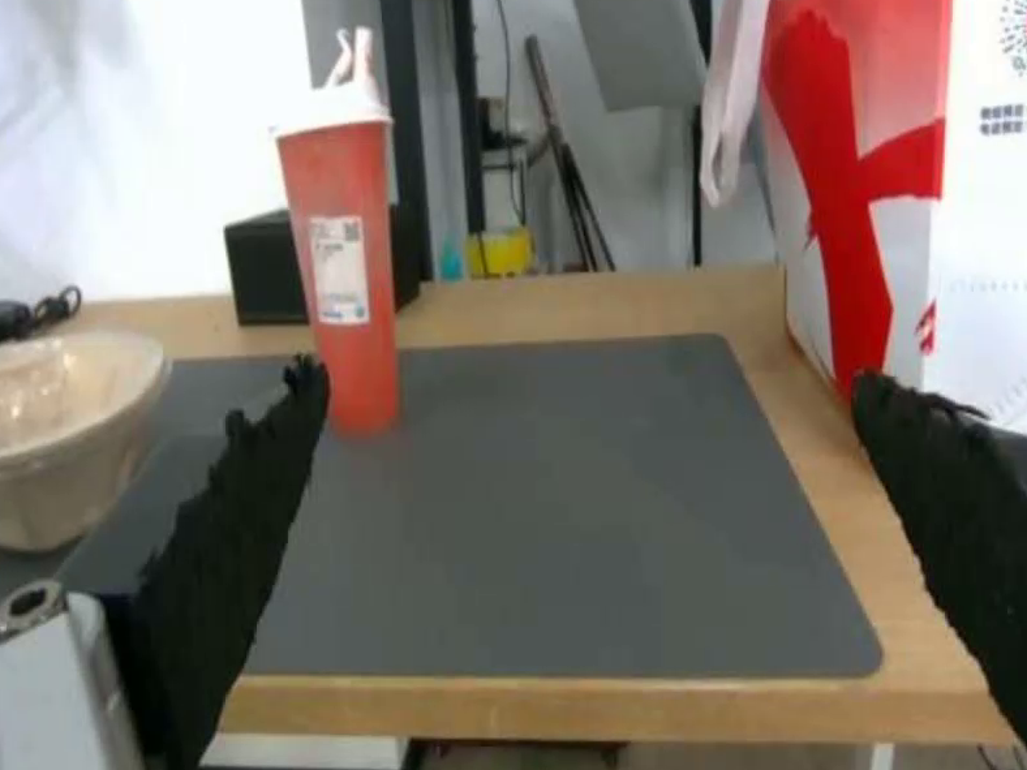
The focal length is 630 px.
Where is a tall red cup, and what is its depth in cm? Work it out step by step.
Location: (340, 263)
Opposite edges: (294, 234), (388, 230)
Span in the image = √((388 − 294)² + (234 − 230)²) = 94 px
Physical span ≈ 6.7 cm
Depth = focal length × physical span / span in the image = 630 × 6.7 / 94 = 44.9 cm
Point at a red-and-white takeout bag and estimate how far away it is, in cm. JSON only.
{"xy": [954, 138], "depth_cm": 33.3}
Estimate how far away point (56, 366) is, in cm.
48.5
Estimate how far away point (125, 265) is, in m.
0.978
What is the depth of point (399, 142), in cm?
103.0
